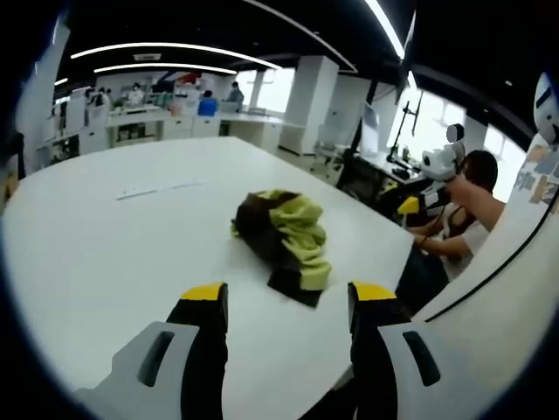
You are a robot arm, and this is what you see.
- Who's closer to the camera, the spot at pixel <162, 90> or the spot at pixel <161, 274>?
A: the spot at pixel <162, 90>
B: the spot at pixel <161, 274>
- B
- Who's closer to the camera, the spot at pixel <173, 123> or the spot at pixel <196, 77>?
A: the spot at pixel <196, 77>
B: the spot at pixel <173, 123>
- B
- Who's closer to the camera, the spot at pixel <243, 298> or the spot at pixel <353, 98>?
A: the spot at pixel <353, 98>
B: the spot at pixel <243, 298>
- B
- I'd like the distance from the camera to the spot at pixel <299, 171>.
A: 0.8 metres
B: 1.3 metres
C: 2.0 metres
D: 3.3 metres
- A
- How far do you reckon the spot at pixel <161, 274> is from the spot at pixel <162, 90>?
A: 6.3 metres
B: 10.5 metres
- A
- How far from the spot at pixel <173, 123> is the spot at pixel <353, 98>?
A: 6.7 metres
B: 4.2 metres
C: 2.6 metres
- B
